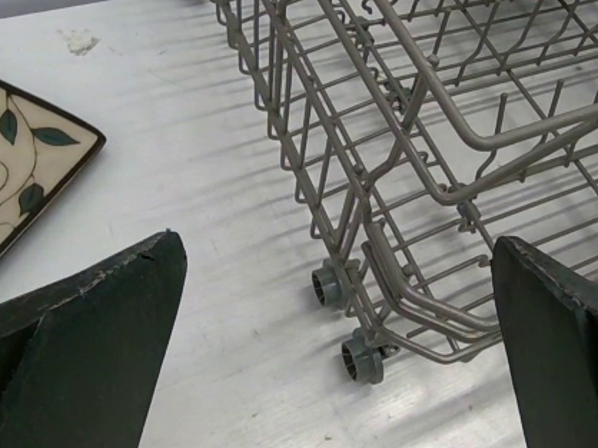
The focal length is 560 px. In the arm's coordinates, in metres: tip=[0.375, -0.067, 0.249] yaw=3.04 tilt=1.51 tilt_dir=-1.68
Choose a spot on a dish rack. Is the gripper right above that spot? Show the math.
Dish rack: at (449, 110)
Where the gripper would land: (294, 439)
Gap right in the picture ≈ 0.036 m
Gap up in the picture ≈ 0.057 m
Picture right, in the arm's axes = (cos(yaw), sin(yaw)) = (cos(3.04), sin(3.04)) = (-0.995, 0.101)
Picture up, in the arm's axes = (-sin(yaw), cos(yaw)) = (-0.101, -0.995)
Move = gap right × picture right + gap up × picture up = 0.036 × (-0.995, 0.101) + 0.057 × (-0.101, -0.995) = (-0.042, -0.053) m
New position = tip + move = (0.375, -0.067) + (-0.042, -0.053) = (0.333, -0.120) m
Length of the move = √((-0.042)² + (-0.053)²) = 0.068 m
Lined up (within 0.02 m)? 0.068 ≥ 0.02, so no
